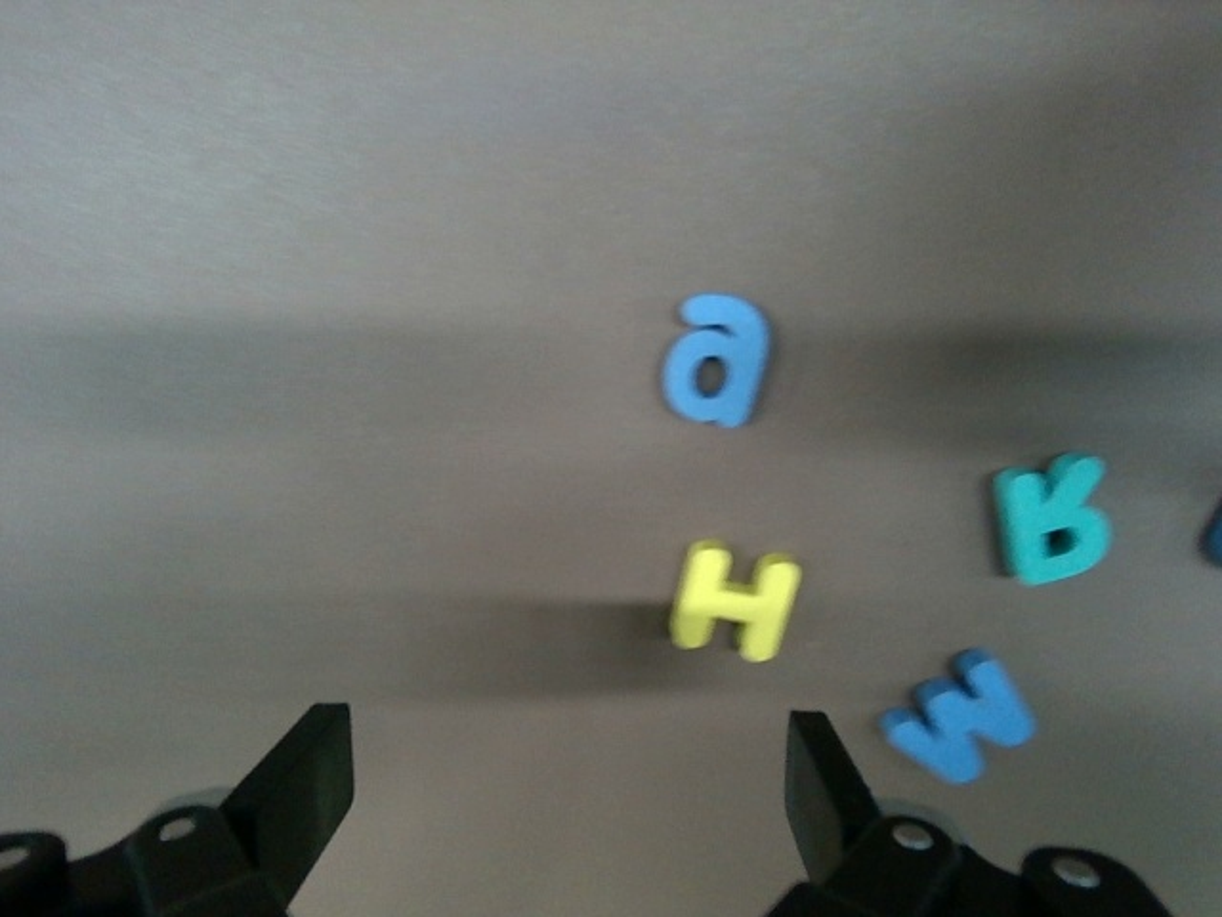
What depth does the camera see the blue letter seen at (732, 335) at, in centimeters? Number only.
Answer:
19.3
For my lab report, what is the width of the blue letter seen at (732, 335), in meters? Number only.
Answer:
0.024
